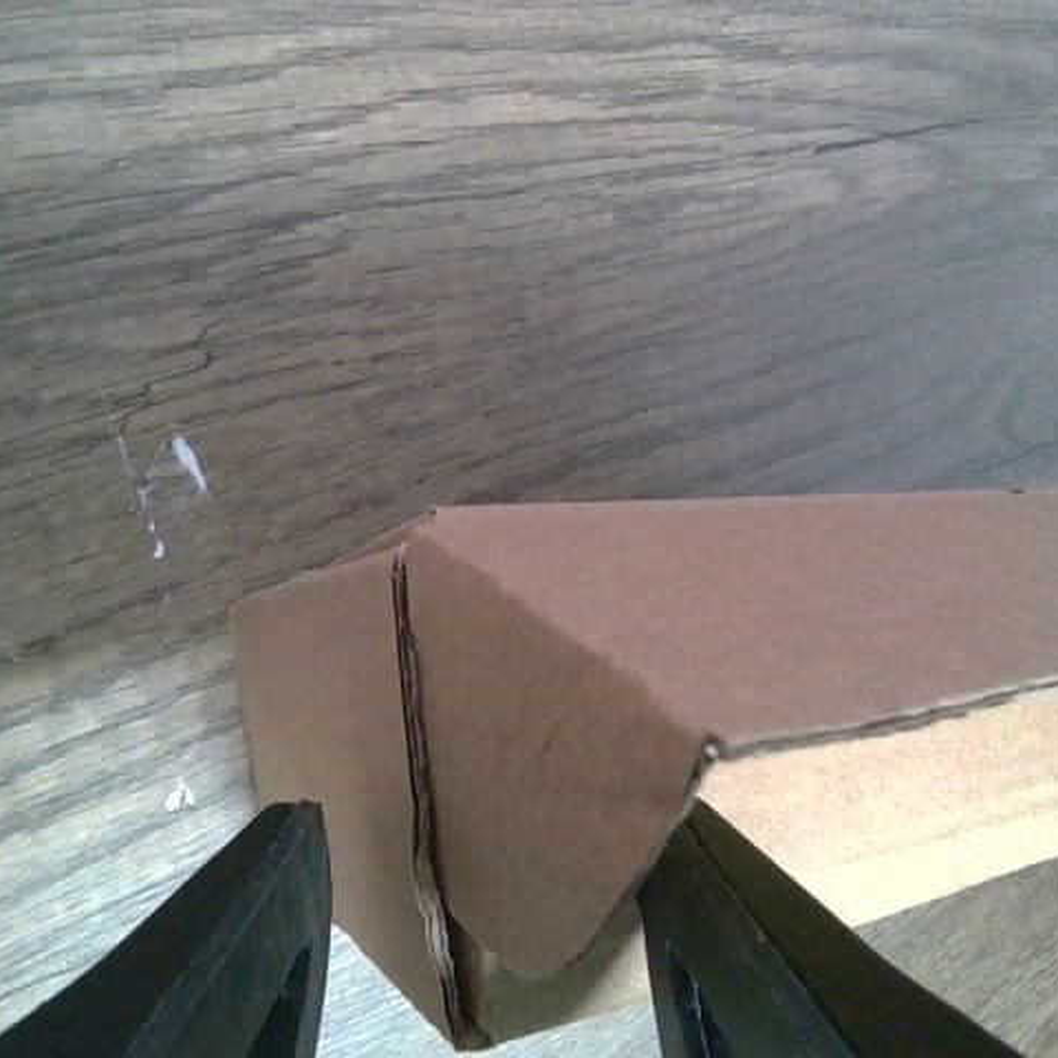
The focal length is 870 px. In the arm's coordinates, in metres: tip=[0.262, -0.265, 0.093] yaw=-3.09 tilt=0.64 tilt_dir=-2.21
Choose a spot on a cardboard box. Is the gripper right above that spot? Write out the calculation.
Cardboard box: pixel (915, 688)
Spot straight below the gripper: (486, 851)
Error right in the image ≈ 0.031 m
Error up in the image ≈ 0.019 m
Image right, in the arm's axes = (cos(yaw), sin(yaw)) = (cos(-3.09), sin(-3.09)) = (-0.999, -0.052)
Image up, in the arm's axes = (-sin(yaw), cos(yaw)) = (0.052, -0.999)
Move = error right · image right + error up · image up = 0.031 · (-0.999, -0.052) + 0.019 · (0.052, -0.999) = (-0.030, -0.021) m
Target = tip + move = (0.262, -0.265) + (-0.030, -0.021) = (0.232, -0.286) m
Distance to move = √((-0.030)² + (-0.021)²) = 0.037 m
Lined up (within 0.02 m)? 0.037 ≥ 0.02, so no
